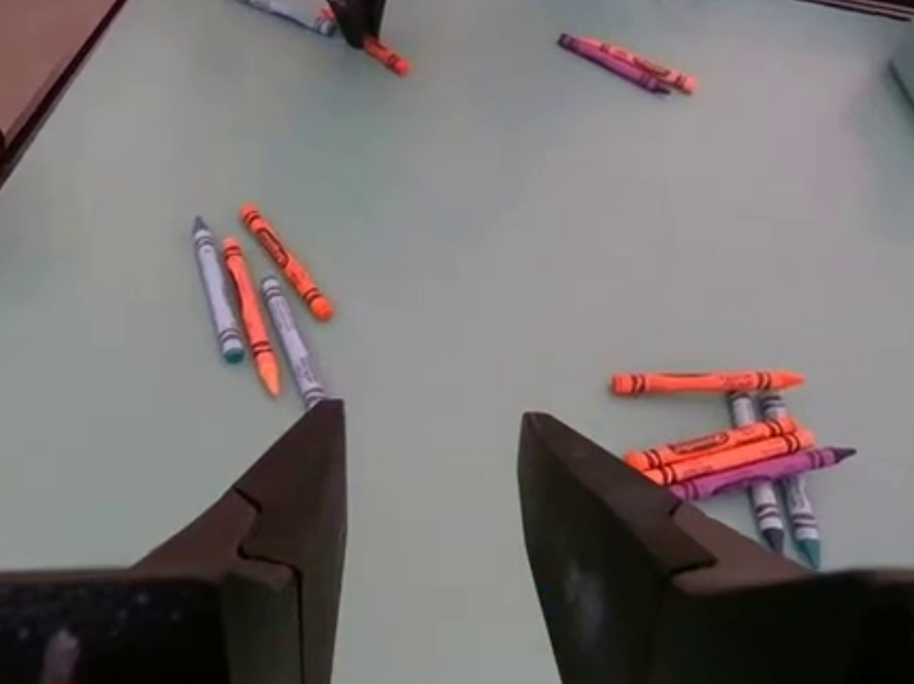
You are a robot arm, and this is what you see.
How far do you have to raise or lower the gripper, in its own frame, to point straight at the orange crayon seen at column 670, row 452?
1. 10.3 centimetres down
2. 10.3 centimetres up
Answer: 1. 10.3 centimetres down
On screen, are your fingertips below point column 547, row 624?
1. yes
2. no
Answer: 2. no
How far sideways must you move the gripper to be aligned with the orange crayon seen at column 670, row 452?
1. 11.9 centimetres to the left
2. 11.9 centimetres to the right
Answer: 2. 11.9 centimetres to the right
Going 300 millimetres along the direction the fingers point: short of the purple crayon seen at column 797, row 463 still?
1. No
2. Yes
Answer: 1. No
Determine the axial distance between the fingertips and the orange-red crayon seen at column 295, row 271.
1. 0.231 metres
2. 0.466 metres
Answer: 1. 0.231 metres
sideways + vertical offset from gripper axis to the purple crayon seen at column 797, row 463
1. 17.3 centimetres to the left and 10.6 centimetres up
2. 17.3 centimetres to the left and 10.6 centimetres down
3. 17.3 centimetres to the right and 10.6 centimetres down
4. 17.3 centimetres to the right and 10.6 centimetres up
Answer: 3. 17.3 centimetres to the right and 10.6 centimetres down
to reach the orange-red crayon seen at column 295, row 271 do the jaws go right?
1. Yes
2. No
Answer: 2. No
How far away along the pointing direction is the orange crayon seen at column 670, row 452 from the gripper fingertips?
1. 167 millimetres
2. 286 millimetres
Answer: 1. 167 millimetres
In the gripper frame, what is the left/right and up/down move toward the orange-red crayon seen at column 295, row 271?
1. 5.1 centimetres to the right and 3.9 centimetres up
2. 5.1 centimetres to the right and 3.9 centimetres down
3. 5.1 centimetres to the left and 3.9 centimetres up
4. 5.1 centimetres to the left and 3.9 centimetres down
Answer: 4. 5.1 centimetres to the left and 3.9 centimetres down
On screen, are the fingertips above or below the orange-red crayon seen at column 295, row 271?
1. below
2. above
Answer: 1. below
